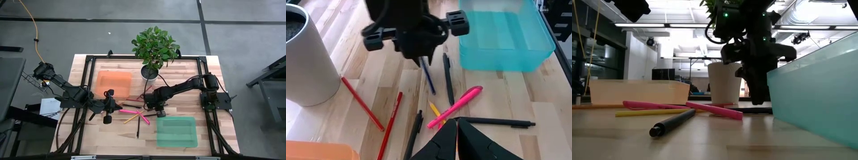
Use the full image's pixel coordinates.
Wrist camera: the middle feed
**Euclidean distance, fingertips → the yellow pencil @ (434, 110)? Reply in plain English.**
roughly 0.217 m

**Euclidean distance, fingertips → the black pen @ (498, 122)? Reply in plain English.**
The black pen @ (498, 122) is 0.220 m away.

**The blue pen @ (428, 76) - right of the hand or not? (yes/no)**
No.

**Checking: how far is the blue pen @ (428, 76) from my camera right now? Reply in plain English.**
Close to 0.371 m.

